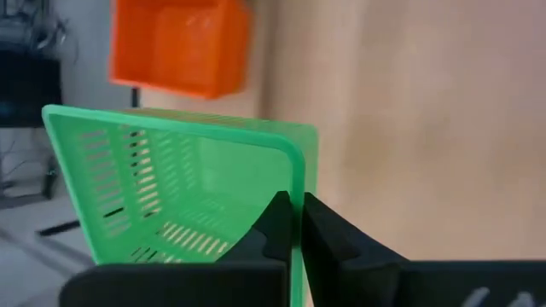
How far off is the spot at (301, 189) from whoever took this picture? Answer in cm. 9.0 cm
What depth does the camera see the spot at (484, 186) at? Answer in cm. 26.8 cm
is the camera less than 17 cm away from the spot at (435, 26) no
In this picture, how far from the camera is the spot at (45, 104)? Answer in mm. 2155 mm
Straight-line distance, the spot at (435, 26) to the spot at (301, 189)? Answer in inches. 11.0 in
